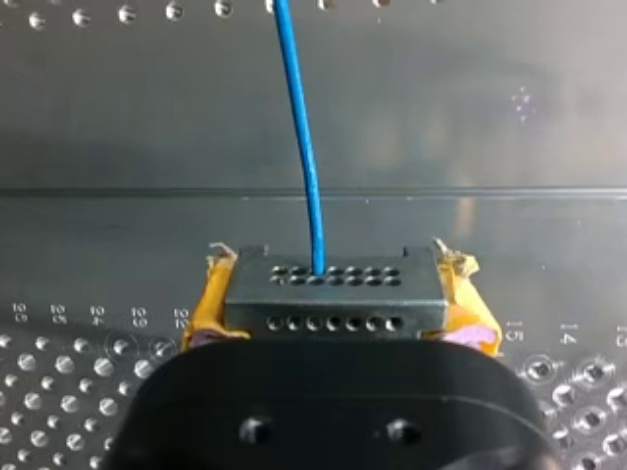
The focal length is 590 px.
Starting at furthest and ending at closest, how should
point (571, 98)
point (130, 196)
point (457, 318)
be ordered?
point (130, 196), point (571, 98), point (457, 318)

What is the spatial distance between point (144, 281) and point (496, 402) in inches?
8.21

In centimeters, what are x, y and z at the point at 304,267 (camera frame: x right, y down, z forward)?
(-0.2, 0.7, 12.3)

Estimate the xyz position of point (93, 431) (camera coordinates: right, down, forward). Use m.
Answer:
(-0.104, 0.094, 0.283)

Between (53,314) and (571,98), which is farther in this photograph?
(53,314)

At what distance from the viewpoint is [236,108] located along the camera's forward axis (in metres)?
0.235

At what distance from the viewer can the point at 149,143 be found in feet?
0.808

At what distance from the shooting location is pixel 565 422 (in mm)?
229

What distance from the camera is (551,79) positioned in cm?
20.5

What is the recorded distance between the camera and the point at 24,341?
28.1cm

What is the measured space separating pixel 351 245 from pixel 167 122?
3.53 inches

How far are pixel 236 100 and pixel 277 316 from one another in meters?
0.140

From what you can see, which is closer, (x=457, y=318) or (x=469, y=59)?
(x=457, y=318)

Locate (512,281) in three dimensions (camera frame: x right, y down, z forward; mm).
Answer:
(76, 18, 223)

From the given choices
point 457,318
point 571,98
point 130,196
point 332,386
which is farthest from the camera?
point 130,196

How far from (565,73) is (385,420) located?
17.2cm

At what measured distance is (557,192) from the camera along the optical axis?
8.36 inches

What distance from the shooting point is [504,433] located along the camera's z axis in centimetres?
7.1

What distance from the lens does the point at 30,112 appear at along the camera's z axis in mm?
256

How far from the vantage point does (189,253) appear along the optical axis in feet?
0.828

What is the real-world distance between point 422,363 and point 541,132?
15.4 cm

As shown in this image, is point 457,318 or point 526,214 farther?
point 526,214

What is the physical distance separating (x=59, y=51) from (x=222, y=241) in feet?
0.331
